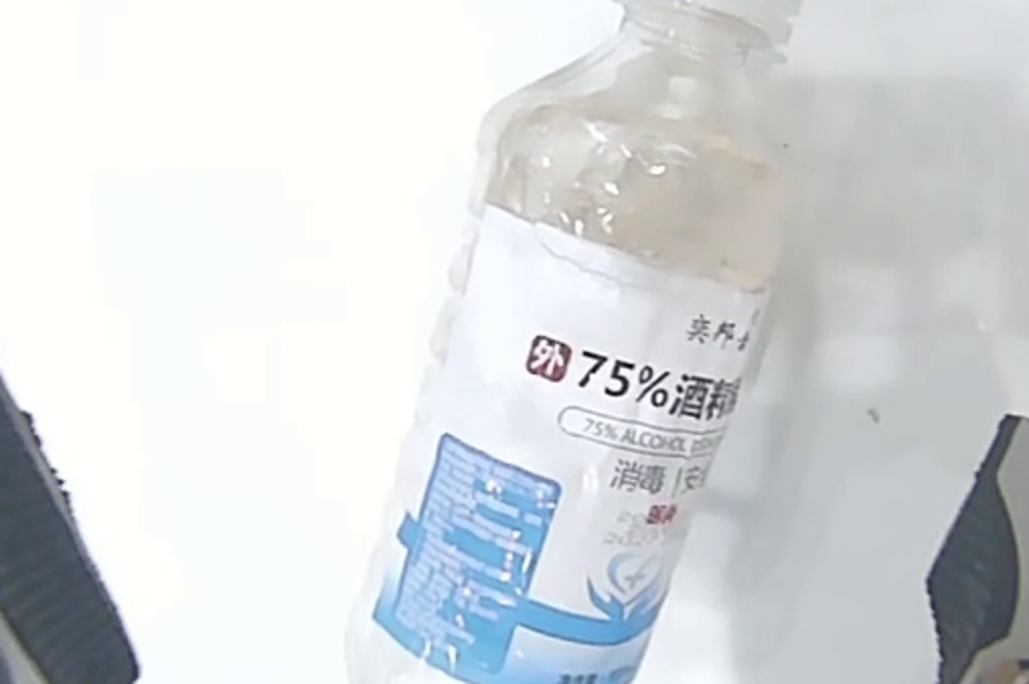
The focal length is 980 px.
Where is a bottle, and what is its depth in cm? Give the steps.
Pixel: (598, 336)
Edges: (450, 299), (745, 378)
Apparent size = √((745 - 450)² + (378 - 299)²) = 305 px
Physical size ≈ 5.7 cm
Depth = focal length × physical size / apparent size = 980 × 5.7 / 305 = 18.3 cm
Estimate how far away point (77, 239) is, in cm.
25.1
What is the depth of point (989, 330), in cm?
21.9
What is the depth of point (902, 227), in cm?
21.7
